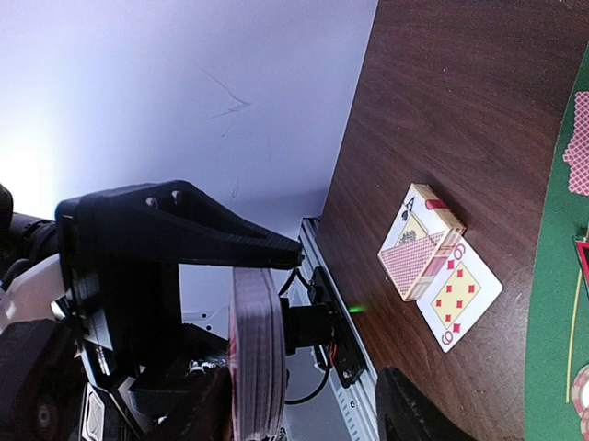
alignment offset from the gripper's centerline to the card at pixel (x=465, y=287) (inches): 5.3 to the right and 2.2 down
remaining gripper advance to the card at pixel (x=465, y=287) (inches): 4.9
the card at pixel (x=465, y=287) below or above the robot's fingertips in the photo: above
